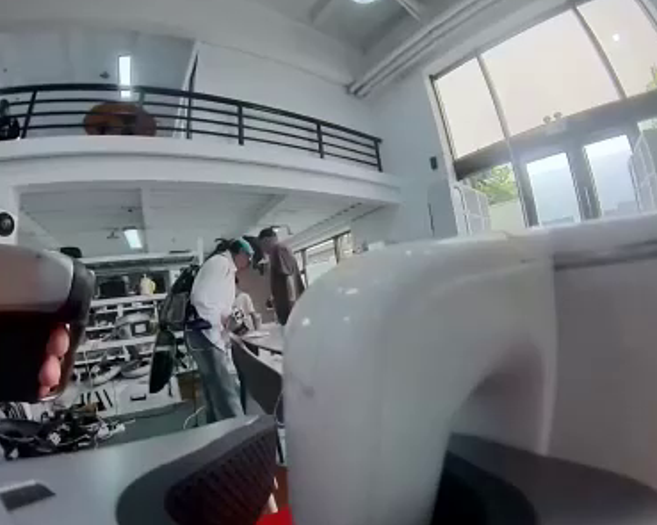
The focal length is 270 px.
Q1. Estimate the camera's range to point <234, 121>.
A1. About 3009 millimetres.

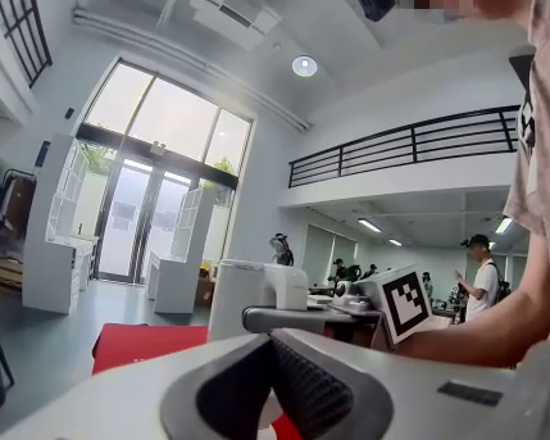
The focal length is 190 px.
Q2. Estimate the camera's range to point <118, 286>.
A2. About 2357 millimetres.

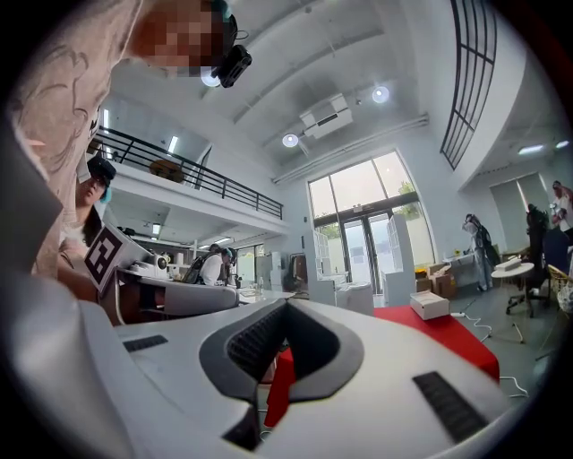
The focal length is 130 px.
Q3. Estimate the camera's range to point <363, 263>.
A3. About 3286 millimetres.

